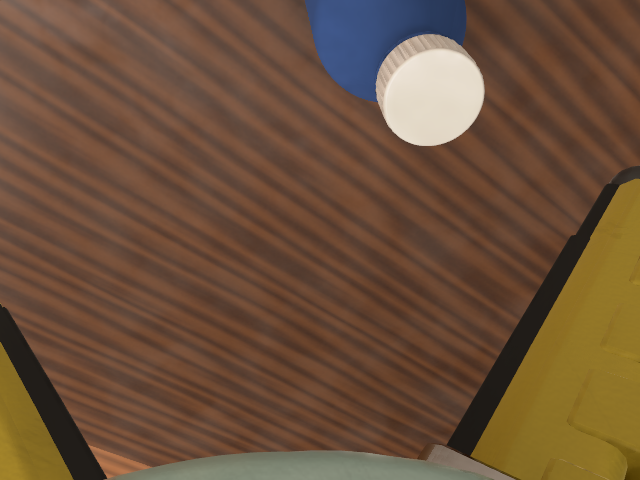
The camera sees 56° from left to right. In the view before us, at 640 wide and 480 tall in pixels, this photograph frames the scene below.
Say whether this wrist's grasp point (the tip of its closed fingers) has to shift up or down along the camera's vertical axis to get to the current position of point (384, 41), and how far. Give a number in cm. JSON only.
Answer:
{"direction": "up", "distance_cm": 7.9}

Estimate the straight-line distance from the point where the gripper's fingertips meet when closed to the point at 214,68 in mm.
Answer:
279

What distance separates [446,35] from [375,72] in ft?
0.087

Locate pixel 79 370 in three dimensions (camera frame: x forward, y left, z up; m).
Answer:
(0.503, 0.201, -0.109)

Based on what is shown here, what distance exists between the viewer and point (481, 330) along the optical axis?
20.17 inches

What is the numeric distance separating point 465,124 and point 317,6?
3.79 inches

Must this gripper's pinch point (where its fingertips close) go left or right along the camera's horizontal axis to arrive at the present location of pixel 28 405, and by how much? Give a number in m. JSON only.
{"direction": "left", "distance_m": 0.033}

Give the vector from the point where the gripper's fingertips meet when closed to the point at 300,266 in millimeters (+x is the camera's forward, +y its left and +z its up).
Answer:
(340, 10, -13)

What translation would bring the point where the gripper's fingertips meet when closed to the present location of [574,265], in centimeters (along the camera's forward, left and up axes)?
(-3.0, -4.2, 0.3)

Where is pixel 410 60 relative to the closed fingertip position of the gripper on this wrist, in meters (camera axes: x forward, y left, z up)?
(0.071, -0.033, 0.063)

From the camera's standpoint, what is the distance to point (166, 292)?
46.2cm

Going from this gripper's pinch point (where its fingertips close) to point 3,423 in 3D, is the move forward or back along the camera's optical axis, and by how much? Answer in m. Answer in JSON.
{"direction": "back", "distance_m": 0.043}

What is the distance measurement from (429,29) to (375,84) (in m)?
0.029

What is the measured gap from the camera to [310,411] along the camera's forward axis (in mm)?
555

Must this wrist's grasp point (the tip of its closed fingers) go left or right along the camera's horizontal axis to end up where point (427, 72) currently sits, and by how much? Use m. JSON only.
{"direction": "right", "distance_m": 0.039}

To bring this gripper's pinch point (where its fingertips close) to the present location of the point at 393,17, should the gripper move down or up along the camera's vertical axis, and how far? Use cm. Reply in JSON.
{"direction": "up", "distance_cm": 8.9}

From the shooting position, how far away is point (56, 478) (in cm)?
6.8

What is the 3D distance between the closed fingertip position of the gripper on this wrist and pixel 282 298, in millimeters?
360

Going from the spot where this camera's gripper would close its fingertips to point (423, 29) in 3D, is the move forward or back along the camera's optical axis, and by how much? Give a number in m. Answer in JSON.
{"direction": "forward", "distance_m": 0.096}

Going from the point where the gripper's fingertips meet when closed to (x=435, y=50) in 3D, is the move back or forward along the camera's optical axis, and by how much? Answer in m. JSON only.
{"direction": "forward", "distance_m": 0.070}
